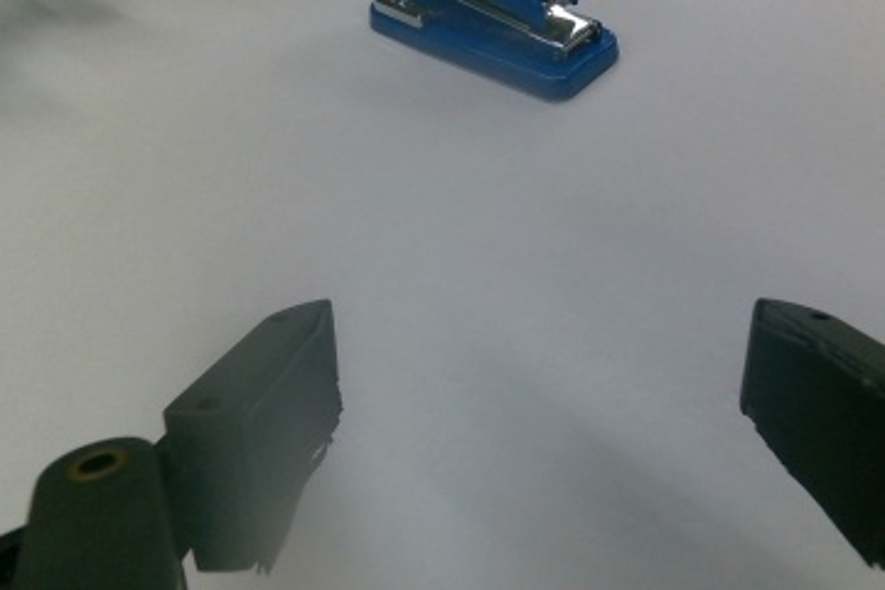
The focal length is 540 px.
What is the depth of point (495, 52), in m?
0.241
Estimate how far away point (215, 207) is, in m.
0.218
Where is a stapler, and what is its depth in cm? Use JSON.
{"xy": [537, 45], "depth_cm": 23.2}
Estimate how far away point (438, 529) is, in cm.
13.9
